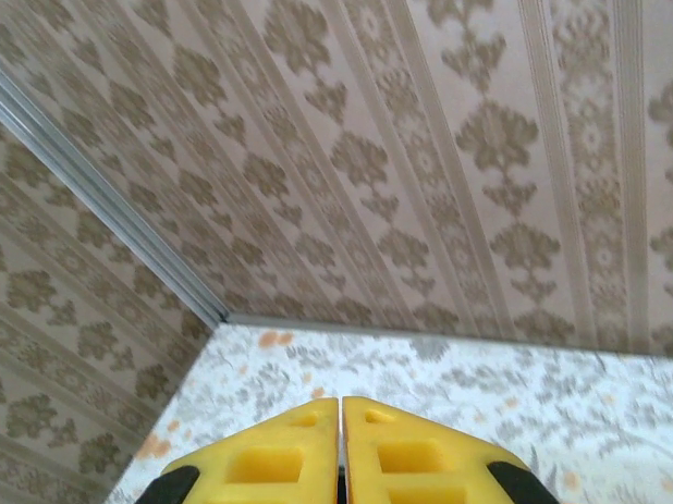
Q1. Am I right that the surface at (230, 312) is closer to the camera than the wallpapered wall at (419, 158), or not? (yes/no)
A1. No

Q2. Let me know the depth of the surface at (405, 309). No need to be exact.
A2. Approx. 621 millimeters

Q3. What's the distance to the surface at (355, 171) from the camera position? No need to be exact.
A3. Approx. 462 millimeters

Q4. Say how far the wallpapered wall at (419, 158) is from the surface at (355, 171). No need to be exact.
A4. Approx. 77 millimeters

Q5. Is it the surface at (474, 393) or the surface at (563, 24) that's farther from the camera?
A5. The surface at (474, 393)

